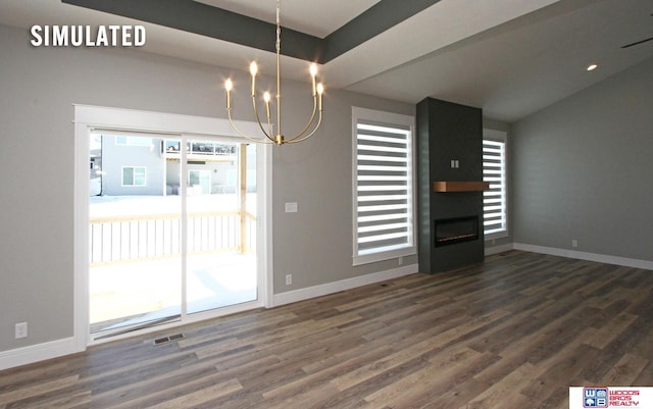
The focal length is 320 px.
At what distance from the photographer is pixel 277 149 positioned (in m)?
3.94

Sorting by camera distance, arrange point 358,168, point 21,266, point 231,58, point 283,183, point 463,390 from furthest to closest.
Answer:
point 358,168
point 283,183
point 231,58
point 21,266
point 463,390

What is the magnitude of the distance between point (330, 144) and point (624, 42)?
4445 millimetres

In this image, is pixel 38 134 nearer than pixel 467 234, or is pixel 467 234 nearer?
pixel 38 134

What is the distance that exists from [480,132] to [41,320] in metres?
6.80

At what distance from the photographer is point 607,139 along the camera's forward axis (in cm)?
586

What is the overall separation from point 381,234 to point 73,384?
3908 millimetres

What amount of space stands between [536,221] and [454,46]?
16.3 feet

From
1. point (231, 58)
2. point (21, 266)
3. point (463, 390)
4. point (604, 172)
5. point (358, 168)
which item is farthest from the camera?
point (604, 172)

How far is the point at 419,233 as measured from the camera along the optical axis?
5434 millimetres

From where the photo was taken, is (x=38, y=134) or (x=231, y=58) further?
(x=231, y=58)

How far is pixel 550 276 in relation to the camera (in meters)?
5.11

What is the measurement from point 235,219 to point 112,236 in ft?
5.49

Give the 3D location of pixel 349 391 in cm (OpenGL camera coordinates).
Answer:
(16, -133, -228)

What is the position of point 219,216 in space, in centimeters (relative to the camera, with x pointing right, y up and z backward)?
(-169, -19, -507)

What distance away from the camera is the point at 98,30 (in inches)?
108

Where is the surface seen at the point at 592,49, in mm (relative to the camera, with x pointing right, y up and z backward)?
(3766, 2198, -4543)

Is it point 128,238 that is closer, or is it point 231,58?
point 231,58

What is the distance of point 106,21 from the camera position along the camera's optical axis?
2.60 m

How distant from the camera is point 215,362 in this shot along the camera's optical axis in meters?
2.69

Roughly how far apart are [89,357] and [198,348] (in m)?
0.91

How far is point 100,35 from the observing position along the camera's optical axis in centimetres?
281

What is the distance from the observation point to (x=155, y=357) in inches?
110
